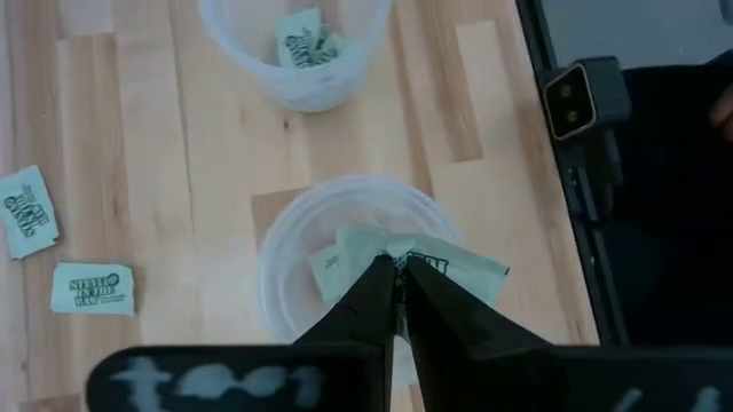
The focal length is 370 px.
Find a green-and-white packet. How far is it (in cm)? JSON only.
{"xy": [26, 211], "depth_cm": 26.3}
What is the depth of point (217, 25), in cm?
20.0
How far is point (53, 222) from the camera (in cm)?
26.2
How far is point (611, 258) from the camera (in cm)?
27.5
